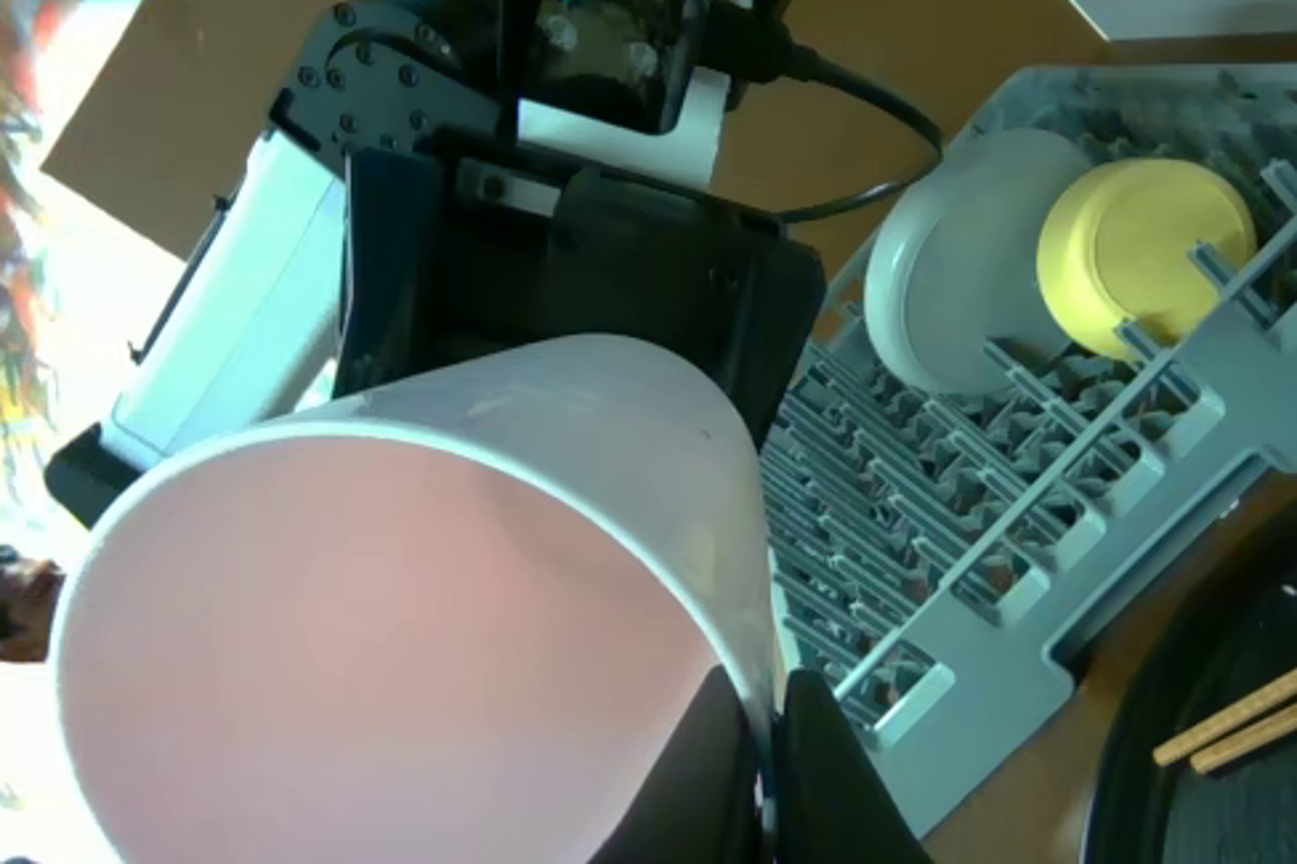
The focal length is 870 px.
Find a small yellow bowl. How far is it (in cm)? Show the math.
Location: (1146, 208)
Edge pixels: (1063, 325), (1215, 173)
Size in the image = sqrt((1215 - 1063)**2 + (325 - 173)**2) = 215 px
True size ~ 11.1 cm
Depth = focal length * true size / size in the image = 870 * 11.1 / 215 = 44.9 cm
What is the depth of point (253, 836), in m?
0.112
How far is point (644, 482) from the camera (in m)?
0.090
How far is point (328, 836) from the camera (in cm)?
11.7
